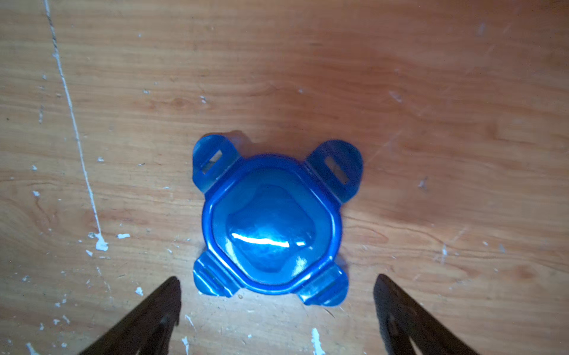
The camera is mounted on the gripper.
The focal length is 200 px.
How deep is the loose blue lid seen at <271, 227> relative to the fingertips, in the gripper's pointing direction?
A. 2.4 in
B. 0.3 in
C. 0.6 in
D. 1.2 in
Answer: D
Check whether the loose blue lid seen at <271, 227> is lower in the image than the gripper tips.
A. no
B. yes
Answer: A
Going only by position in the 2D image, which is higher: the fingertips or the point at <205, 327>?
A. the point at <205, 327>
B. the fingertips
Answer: B
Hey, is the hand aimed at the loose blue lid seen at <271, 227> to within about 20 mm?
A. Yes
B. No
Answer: A
